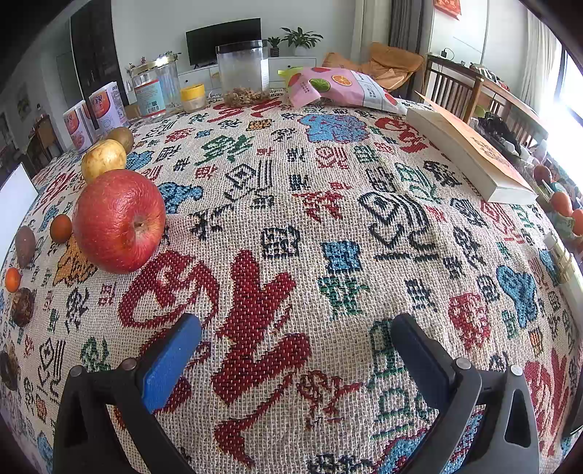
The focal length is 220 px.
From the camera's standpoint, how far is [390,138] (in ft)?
0.770

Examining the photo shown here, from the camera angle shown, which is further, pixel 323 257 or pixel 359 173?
pixel 359 173

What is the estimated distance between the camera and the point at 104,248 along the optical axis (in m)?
0.097

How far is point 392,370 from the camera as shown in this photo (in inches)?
3.70

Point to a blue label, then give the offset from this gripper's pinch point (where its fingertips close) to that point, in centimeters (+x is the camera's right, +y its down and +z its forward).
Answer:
(153, 91), offset (-25.2, -32.1, 13.3)

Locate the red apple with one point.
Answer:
(119,220)

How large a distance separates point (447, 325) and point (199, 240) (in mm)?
166

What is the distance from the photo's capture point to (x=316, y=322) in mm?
111

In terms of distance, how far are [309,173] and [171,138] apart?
0.214 m

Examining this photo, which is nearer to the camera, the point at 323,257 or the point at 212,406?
the point at 212,406

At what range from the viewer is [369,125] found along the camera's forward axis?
254 mm

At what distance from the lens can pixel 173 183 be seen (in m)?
0.183

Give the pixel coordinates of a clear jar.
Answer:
(243, 72)

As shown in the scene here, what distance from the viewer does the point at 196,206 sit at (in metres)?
0.162

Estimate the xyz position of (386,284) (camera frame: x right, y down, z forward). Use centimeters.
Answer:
(5.3, 1.9, 12.2)

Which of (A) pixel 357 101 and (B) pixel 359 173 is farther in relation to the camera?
(A) pixel 357 101

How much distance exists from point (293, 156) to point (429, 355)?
19.1cm

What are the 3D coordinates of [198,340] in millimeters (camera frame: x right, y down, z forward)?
(-49, 45, 101)

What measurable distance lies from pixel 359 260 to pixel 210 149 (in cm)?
19.5

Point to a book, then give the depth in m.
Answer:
(470, 153), 0.182 m

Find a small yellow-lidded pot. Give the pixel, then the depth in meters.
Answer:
(192, 97), 0.295 meters

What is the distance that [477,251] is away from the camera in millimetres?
134

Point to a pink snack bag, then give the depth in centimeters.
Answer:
(340, 87), 26.5 centimeters
